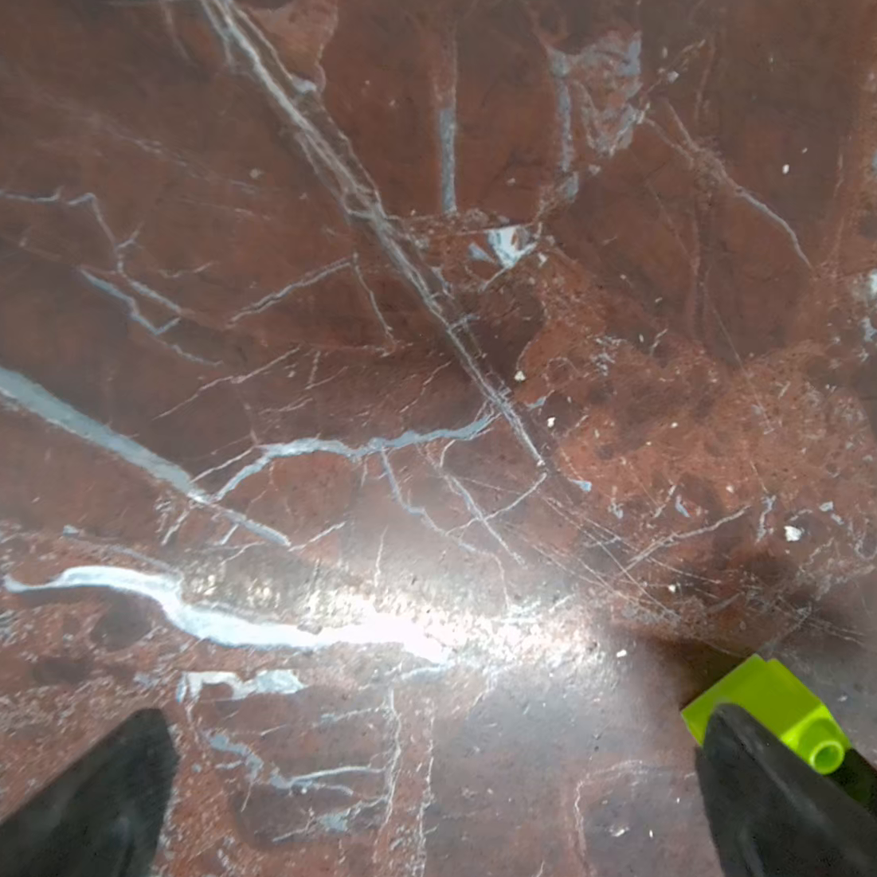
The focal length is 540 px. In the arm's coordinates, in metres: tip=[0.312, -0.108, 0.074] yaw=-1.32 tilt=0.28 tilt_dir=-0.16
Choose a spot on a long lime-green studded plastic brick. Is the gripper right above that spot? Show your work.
Long lime-green studded plastic brick: pixel (760, 684)
Going straight down, the gripper lands at: (412, 567)
Offset right in the image ≈ 0.099 m
Offset up in the image ≈ -0.029 m
Image right, in the arm's axes = (cos(yaw), sin(yaw)) = (cos(-1.32), sin(-1.32)) = (0.248, -0.969)
Image up, in the arm's axes = (-sin(yaw), cos(yaw)) = (0.969, 0.248)
Move = offset right × image right + offset up × image up = 0.099 × (0.248, -0.969) + (-0.029) × (0.969, 0.248) = (-0.004, -0.103) m
New position = tip + move = (0.312, -0.108) + (-0.004, -0.103) = (0.308, -0.211) m
Length of the move = √((-0.004)² + (-0.103)²) = 0.103 m
Lined up (within 0.02 m)? 0.103 ≥ 0.02, so no
